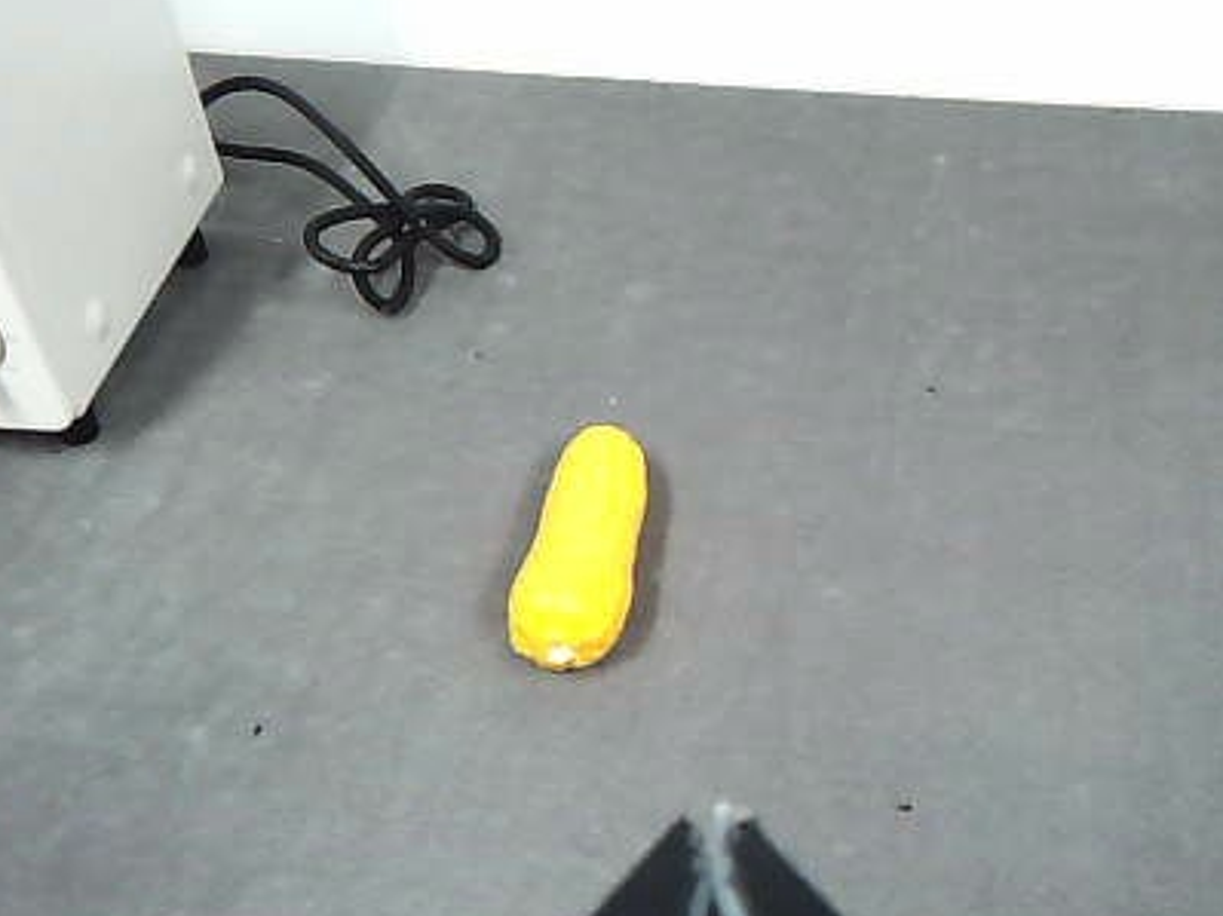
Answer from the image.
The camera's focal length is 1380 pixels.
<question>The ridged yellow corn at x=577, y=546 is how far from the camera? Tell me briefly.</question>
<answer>The estimated depth of the ridged yellow corn at x=577, y=546 from the camera is 53.9 centimetres.</answer>
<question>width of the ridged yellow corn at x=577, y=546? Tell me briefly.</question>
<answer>The width across the ridged yellow corn at x=577, y=546 works out to 4.4 centimetres.</answer>
